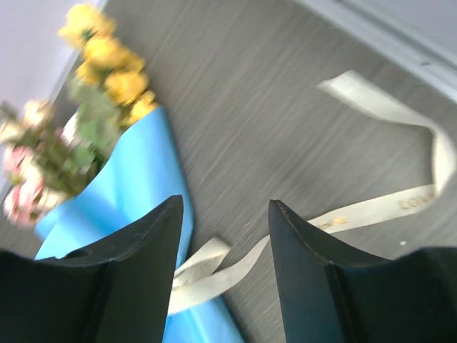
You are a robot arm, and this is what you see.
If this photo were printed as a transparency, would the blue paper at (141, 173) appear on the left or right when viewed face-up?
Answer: left
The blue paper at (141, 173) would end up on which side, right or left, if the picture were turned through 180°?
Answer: right
